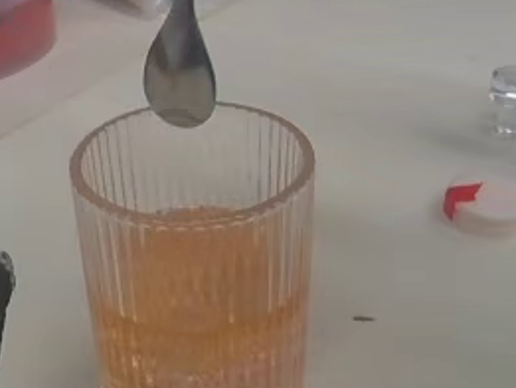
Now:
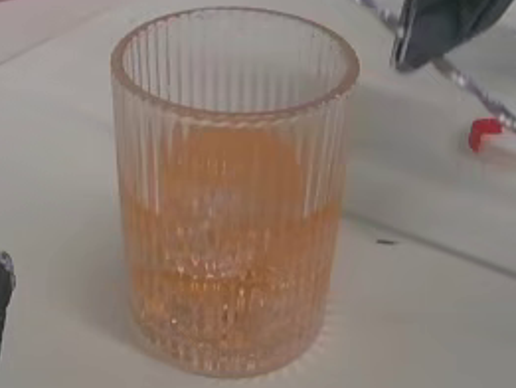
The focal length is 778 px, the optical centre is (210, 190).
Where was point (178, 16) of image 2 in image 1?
[140, 114]
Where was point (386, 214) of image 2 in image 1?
[363, 290]
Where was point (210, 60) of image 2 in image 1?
[174, 153]
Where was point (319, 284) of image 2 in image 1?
[292, 373]
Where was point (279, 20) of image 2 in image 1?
[240, 112]
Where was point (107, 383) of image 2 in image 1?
out of view
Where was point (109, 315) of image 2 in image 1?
out of view
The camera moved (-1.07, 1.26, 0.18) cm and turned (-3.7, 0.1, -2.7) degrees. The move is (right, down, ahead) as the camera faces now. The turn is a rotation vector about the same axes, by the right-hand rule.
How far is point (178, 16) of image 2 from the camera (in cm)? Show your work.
Same point in image 1: (140, 114)
Lens distortion: small
Without the rotation = (140, 114) rotated by (3.7, -0.1, 2.7) degrees = (143, 60)
Parallax in y = 60 − 16 = 44 px
Pixels from centre = 60 − 190 = -130 px
Depth = (focal length × move down − pixels from centre × move ahead) ÷ parallax = (778 × 1.26 − (-130) × 0.18) ÷ 44 = (980.28 − (-23.4)) ÷ 44 = 1003.68 ÷ 44 = 22.8 cm
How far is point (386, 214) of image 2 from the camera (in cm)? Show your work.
Same point in image 1: (363, 290)
Lens distortion: small
Without the rotation = (363, 290) rotated by (3.7, -0.1, 2.7) degrees = (357, 246)
Parallax in y = 246 − 214 = 32 px
Pixels from centre = 246 − 190 = 56 px
Depth = (focal length × move down − pixels from centre × move ahead) ÷ parallax = (778 × 1.26 − 56 × 0.18) ÷ 32 = (980.28 − 10.08) ÷ 32 = 970.2 ÷ 32 = 30.3 cm
